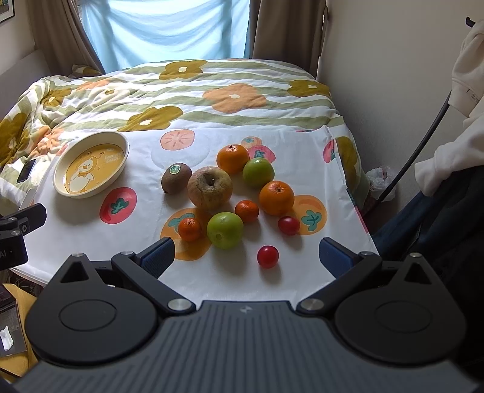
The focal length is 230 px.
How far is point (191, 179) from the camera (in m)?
0.35
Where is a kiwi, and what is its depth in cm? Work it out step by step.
Pixel: (176, 177)
Endpoints: (168, 194), (182, 163)
Apparent size = sqrt((182 - 168)**2 + (194 - 163)**2) = 34 px
True size ~ 6.2 cm
Distance = focal length * true size / apparent size = 230 * 6.2 / 34 = 41.9 cm
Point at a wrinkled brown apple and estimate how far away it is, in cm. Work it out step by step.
Pixel: (209, 188)
Endpoints: (191, 201), (228, 174)
Apparent size = sqrt((228 - 191)**2 + (201 - 174)**2) = 46 px
True size ~ 7.3 cm
Distance = focal length * true size / apparent size = 230 * 7.3 / 46 = 36.5 cm
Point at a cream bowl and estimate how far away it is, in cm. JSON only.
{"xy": [91, 166], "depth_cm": 42.8}
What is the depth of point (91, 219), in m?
0.35
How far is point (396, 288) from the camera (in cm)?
5.6
